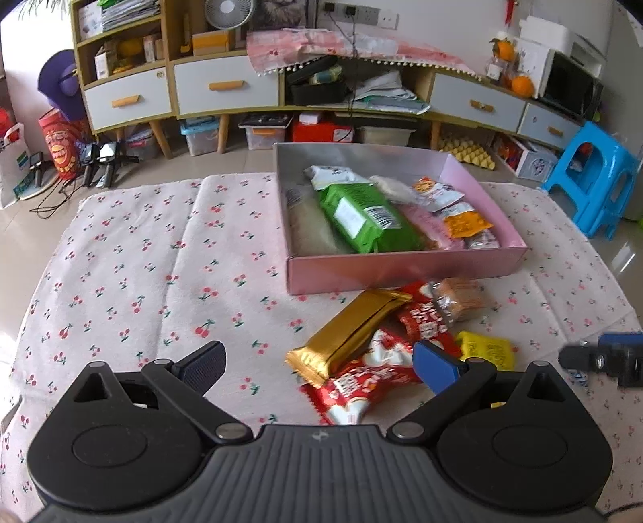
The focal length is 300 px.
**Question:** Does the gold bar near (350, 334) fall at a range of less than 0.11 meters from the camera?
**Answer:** No.

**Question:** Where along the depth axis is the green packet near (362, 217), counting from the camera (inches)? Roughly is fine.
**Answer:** 10 inches.

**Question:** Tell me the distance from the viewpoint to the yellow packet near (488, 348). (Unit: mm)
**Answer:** I'd say 210 millimeters.

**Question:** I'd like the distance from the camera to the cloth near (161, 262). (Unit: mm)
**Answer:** That's 270 millimeters.

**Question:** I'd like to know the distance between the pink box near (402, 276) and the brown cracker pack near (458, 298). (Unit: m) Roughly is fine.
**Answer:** They're about 0.05 meters apart.

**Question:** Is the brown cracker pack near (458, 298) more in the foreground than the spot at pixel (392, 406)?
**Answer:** No.

